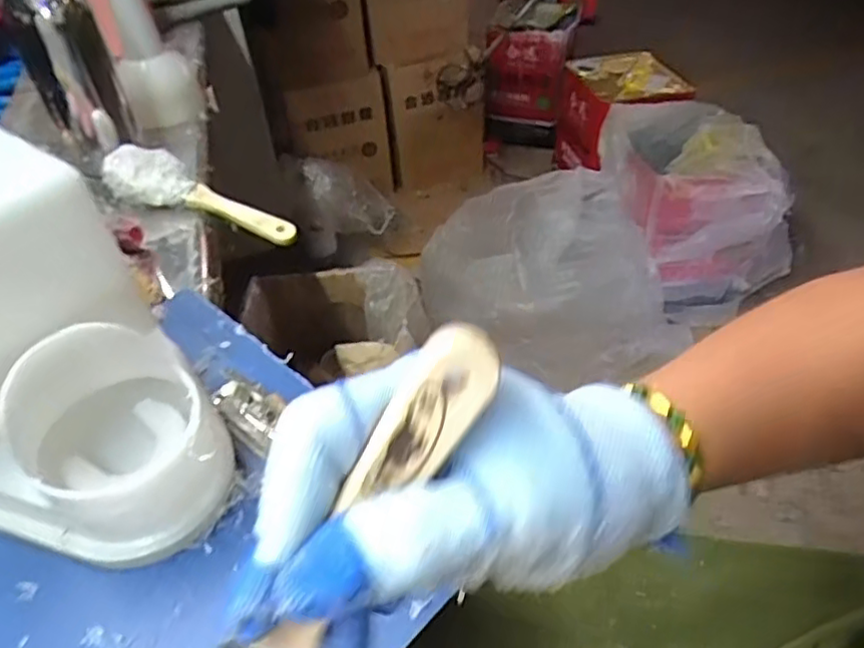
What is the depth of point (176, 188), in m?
0.577
